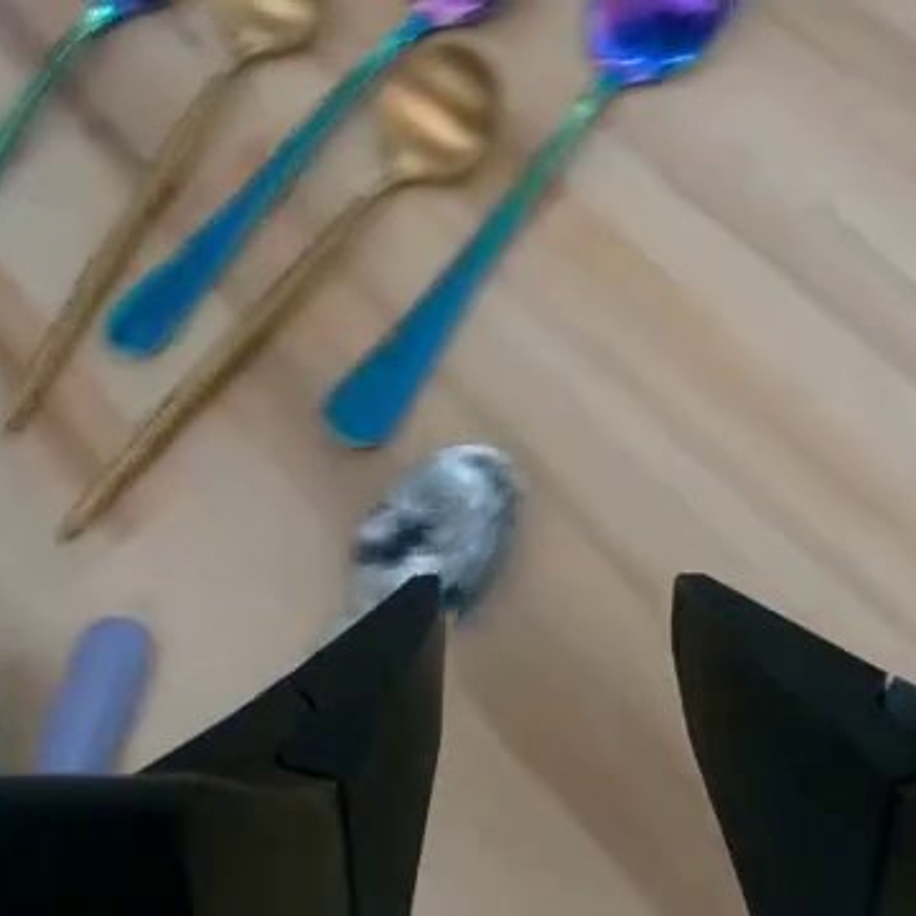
Q: Which way could the gold handle near (184, 141) slide in the image and risk hitting the teal handle near (372, 398), right or left?
A: Right
Q: Which side of the gold handle near (184, 141), right or left, should a spoon go if it must sit between the gold handle near (184, 141) and the teal handle near (372, 398) in the picture?
A: Right
